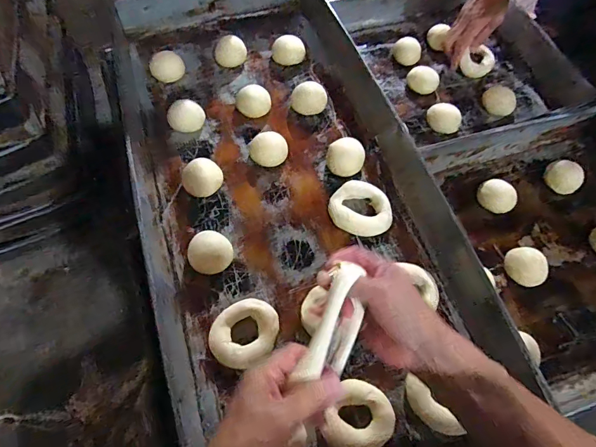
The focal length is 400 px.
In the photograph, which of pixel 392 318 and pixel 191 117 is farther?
pixel 191 117

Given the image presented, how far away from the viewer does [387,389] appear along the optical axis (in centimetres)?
47.8

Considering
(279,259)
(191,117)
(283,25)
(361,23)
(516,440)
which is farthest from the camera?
(361,23)

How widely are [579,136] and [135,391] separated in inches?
34.19

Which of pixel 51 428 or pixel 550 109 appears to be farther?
pixel 550 109

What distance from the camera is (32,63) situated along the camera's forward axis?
469 millimetres

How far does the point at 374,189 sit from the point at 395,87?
0.324m

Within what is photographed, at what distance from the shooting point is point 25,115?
1.390 ft

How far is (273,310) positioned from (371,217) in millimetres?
187

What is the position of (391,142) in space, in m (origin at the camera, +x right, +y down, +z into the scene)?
(0.136, -0.119, 0.598)

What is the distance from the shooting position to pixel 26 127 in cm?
43.0

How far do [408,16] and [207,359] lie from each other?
2.819ft

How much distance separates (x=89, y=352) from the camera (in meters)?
0.615

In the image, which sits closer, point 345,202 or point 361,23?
point 345,202

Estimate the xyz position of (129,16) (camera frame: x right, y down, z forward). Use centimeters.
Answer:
(-30.3, -37.0, 69.5)

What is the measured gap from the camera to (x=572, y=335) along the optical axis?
58.8 centimetres

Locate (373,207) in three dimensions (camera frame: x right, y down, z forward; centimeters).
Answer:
(10.6, -2.3, 57.5)

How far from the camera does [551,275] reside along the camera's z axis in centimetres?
62.6

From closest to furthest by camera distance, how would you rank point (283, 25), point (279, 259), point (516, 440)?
1. point (516, 440)
2. point (279, 259)
3. point (283, 25)

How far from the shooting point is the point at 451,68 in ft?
2.718

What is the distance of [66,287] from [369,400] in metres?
0.506

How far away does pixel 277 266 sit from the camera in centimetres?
53.9

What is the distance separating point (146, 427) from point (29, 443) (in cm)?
16.1
